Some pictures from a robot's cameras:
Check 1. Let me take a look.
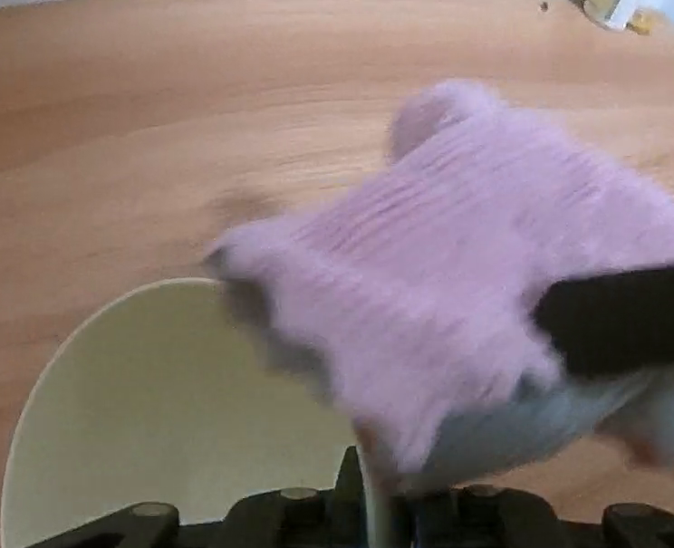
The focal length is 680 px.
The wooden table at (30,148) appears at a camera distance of 261 millimeters.
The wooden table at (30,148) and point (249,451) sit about 174 millimeters from each other.
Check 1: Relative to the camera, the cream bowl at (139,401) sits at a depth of 167 millimeters.
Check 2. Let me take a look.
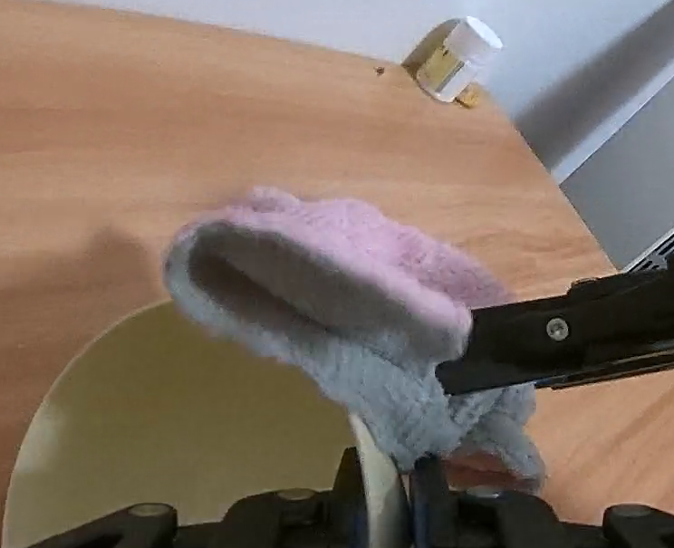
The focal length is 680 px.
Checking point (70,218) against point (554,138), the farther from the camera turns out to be point (554,138).
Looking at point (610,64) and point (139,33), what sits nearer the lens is point (139,33).
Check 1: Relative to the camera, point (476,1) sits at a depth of 438 millimeters.
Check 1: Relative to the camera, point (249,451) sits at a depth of 170 millimeters.
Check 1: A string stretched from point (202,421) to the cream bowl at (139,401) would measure 17 millimeters.
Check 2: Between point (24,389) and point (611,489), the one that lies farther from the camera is point (611,489).
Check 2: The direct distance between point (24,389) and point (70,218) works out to 82 millimeters.
